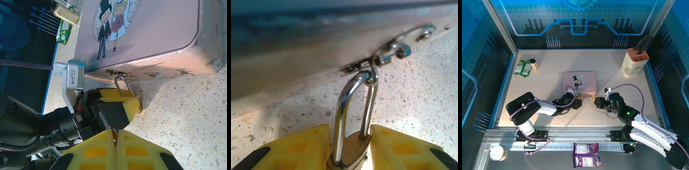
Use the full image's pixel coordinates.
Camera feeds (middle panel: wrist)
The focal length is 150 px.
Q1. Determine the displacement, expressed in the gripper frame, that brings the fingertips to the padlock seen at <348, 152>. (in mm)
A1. 0 millimetres to the left, 8 millimetres down, 8 millimetres back.

